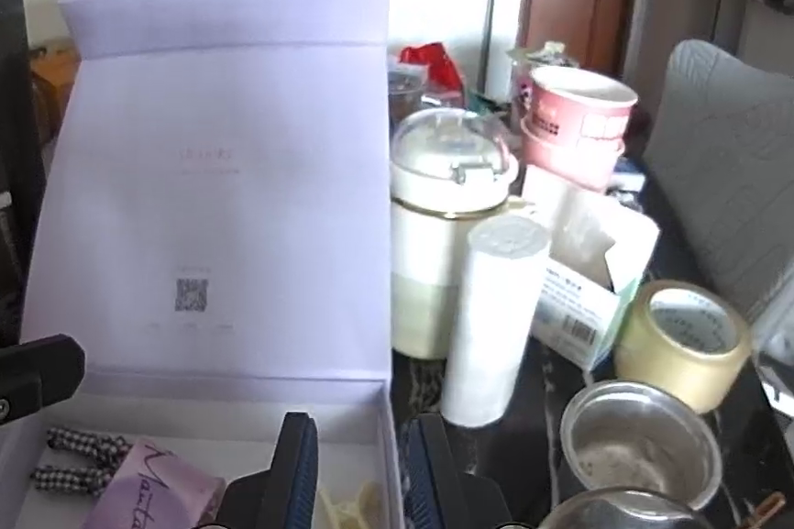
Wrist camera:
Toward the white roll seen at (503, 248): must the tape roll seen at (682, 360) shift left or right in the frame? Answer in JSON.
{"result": "left"}
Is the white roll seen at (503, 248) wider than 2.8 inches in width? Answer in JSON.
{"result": false}
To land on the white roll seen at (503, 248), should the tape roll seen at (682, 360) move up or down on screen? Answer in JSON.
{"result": "up"}
